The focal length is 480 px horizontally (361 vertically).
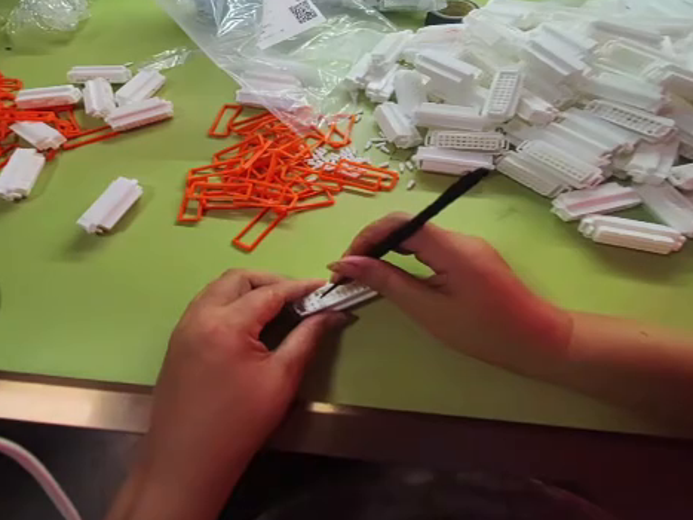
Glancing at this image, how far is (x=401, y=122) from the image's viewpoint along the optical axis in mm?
365

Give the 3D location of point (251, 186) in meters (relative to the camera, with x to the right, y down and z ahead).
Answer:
(-0.071, -0.072, 0.353)

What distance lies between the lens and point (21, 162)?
13.62 inches

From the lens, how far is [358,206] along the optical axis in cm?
35.9

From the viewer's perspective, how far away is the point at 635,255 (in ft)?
1.163

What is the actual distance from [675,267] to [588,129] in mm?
132

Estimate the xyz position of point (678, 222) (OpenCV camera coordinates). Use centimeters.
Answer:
(21.8, -3.7, 34.8)

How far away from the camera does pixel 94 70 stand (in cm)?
39.0

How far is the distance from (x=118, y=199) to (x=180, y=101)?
149 millimetres

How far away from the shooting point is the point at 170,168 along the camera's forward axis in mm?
369

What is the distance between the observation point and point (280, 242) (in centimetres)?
34.7

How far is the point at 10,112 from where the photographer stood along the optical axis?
0.380 meters

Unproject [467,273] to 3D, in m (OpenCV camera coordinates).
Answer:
(0.059, 0.006, 0.256)

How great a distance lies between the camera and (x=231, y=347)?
0.836 feet
